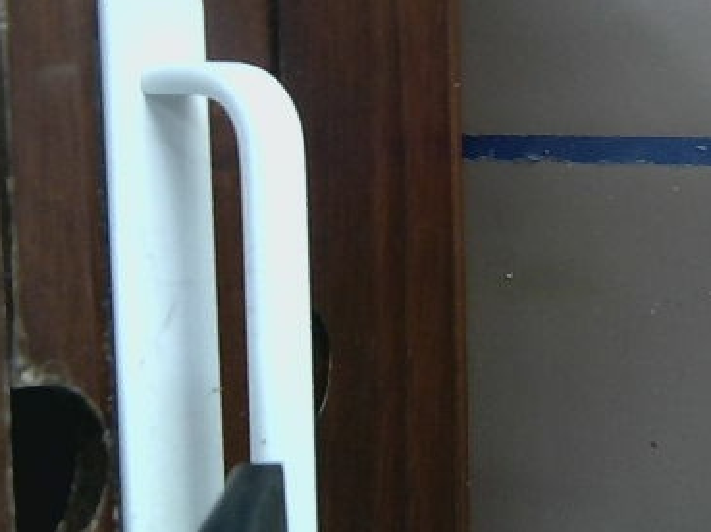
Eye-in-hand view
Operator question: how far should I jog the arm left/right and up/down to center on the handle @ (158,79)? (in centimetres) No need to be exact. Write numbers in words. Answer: Left eight centimetres, then up seven centimetres
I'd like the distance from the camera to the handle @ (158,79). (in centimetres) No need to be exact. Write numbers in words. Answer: Eighteen centimetres
